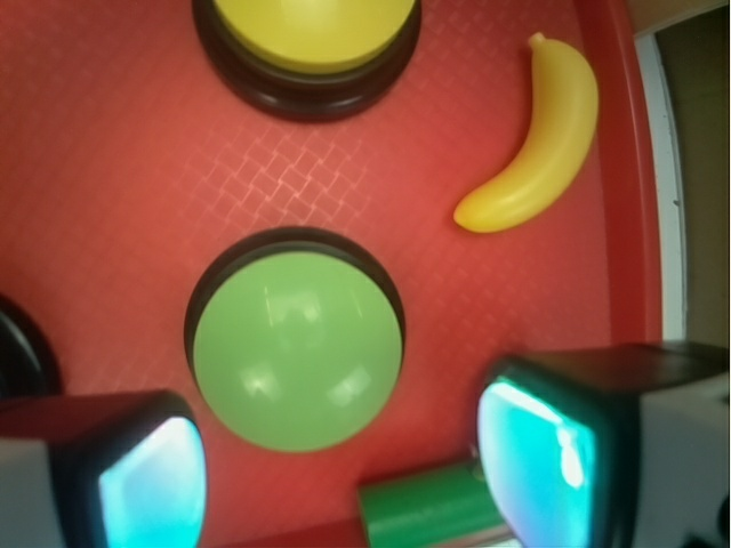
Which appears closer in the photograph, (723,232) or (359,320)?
(359,320)

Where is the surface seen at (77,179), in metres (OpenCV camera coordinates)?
(-0.106, -0.039, 0.141)

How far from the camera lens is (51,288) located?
0.473ft

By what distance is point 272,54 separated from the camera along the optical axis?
4.62 inches

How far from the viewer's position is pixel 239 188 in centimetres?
15.0

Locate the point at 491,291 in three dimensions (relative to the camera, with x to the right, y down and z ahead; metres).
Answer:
(0.066, 0.006, 0.171)

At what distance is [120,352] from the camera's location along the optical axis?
0.497ft

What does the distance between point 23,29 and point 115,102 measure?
2.00 inches

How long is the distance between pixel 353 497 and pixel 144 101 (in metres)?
0.194

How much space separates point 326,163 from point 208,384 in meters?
0.094

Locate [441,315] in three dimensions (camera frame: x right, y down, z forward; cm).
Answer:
(4.2, 1.6, 16.9)

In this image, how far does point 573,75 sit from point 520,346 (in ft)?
0.383

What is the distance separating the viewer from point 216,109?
0.474 feet

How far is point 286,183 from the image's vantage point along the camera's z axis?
15.2 centimetres

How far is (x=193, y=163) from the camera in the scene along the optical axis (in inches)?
5.76

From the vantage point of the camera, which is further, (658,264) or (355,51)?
(658,264)

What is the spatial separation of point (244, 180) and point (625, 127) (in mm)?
166

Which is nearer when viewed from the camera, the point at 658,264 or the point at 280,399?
the point at 280,399

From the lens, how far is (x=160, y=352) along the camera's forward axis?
15.4 cm

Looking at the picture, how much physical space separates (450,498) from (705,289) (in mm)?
172

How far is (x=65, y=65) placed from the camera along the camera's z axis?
0.441 ft
